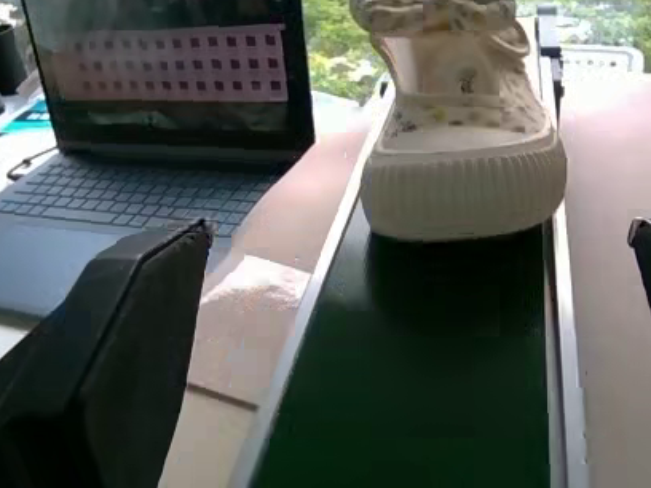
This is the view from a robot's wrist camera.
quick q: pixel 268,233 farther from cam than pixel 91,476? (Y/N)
Y

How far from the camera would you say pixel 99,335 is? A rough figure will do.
7 cm or so.

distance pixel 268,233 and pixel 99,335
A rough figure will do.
Roughly 31 cm in a straight line.

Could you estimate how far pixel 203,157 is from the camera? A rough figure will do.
About 63 cm.

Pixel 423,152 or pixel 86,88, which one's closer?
Pixel 423,152 is closer.

